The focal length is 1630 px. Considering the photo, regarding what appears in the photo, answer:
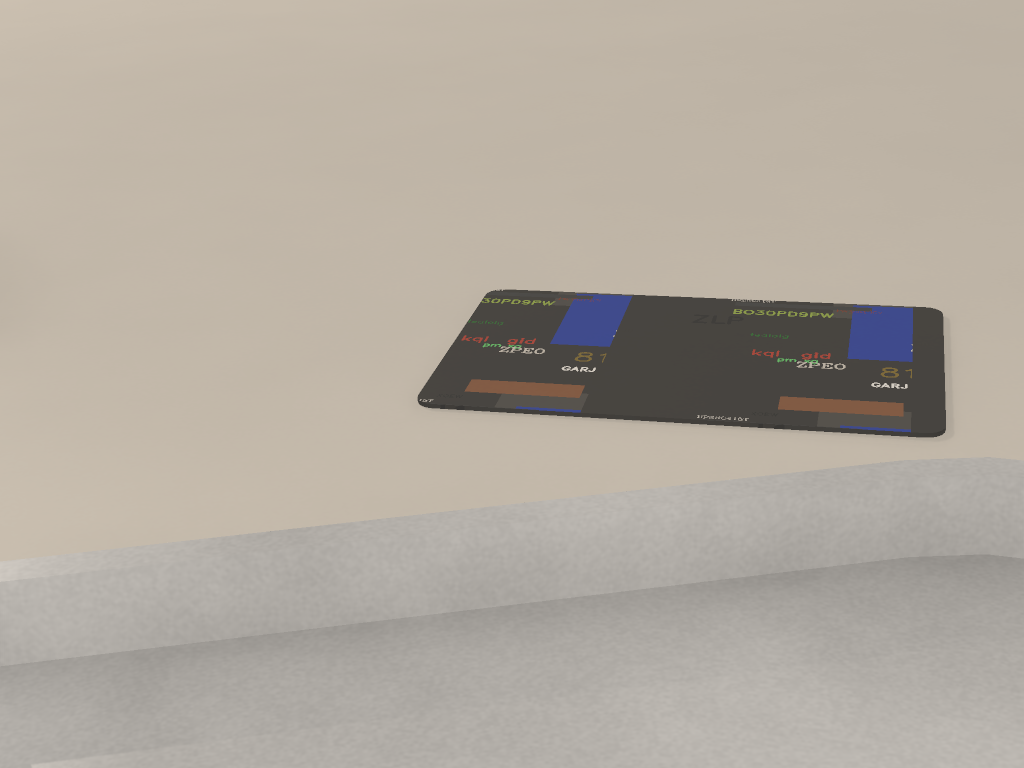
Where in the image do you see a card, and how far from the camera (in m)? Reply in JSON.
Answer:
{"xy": [699, 362], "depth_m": 0.282}

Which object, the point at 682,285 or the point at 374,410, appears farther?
the point at 682,285

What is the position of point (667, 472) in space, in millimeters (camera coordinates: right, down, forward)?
(23, 13, 246)

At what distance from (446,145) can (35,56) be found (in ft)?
0.627

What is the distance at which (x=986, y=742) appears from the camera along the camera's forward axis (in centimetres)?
17.8

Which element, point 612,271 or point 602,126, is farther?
point 602,126

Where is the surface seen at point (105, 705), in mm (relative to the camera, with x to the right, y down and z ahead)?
(-48, 38, 191)

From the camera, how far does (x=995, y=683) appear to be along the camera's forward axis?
0.616 ft

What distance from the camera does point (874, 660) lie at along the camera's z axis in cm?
19.3

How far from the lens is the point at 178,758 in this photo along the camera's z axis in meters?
0.181

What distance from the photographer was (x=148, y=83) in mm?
496

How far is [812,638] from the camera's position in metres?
0.198

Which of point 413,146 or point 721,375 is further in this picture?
point 413,146

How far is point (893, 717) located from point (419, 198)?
0.724 feet

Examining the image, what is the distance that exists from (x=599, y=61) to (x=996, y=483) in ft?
1.020

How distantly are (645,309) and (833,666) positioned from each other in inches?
4.86

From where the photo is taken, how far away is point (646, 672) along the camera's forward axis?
7.59 inches

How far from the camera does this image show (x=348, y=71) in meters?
0.500
